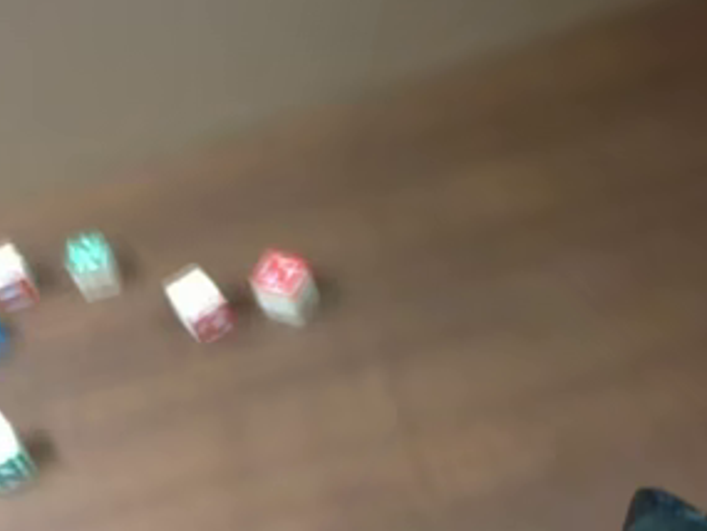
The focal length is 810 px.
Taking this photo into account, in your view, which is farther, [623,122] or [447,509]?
[623,122]

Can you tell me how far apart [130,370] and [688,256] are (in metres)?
0.378

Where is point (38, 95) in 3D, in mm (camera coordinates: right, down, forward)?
(-259, -140, 627)

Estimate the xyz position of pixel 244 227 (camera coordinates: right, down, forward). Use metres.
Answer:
(-0.088, -0.031, 0.633)

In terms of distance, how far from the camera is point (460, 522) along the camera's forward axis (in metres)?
0.453

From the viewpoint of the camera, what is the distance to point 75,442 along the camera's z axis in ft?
1.690

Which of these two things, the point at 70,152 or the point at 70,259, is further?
the point at 70,152

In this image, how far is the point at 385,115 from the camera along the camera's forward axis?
0.701 metres

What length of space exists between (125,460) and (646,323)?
335mm

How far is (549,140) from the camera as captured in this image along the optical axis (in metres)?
0.651

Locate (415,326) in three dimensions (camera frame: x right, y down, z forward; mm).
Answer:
(38, 40, 545)

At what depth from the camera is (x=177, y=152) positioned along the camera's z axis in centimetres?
70.8

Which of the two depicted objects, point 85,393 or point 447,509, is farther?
point 85,393

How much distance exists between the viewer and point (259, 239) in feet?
2.030

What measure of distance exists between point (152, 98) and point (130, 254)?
139 millimetres

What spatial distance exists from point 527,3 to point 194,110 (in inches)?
11.86

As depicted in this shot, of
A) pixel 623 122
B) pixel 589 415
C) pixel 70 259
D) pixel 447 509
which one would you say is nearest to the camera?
pixel 447 509

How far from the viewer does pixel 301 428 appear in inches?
19.83

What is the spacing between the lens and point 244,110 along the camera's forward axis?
0.701 metres

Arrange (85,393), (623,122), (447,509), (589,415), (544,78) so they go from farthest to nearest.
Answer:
(544,78)
(623,122)
(85,393)
(589,415)
(447,509)

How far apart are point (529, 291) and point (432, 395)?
0.102m

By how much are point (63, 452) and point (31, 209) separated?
26.5cm

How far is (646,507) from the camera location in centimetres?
9.8
